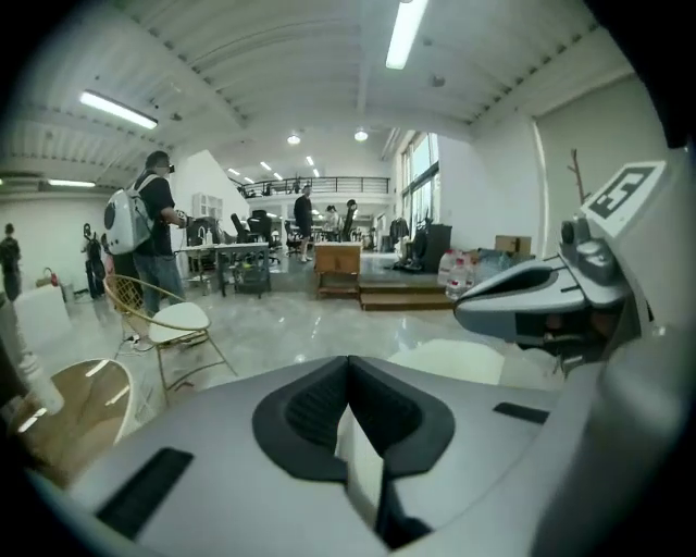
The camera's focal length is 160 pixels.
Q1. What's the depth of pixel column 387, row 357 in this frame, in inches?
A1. Around 44 in.

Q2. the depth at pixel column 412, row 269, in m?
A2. 2.65 m from the camera.

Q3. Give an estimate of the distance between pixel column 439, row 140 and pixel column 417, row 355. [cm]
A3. I get 465 cm.

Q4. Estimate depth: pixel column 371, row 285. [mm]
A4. Close to 2262 mm.

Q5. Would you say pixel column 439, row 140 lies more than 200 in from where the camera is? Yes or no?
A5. No.

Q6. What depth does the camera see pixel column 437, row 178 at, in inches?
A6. Approximately 153 in.

